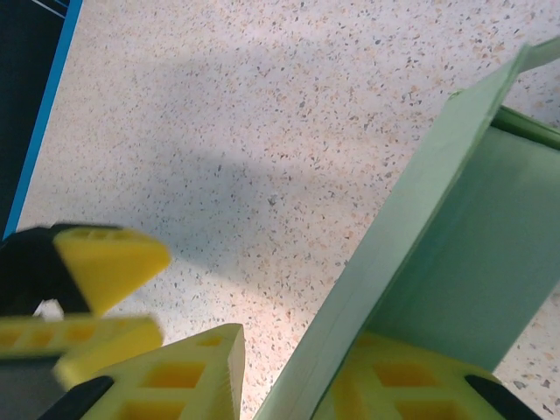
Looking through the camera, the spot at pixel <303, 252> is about 8.8in away.
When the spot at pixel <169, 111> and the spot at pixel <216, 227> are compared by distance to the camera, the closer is the spot at pixel <216, 227>.
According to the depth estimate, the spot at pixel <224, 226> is 10.6in from the camera.
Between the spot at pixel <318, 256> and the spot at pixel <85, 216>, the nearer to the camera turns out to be the spot at pixel <318, 256>.
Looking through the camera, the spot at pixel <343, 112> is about 8.9in away.
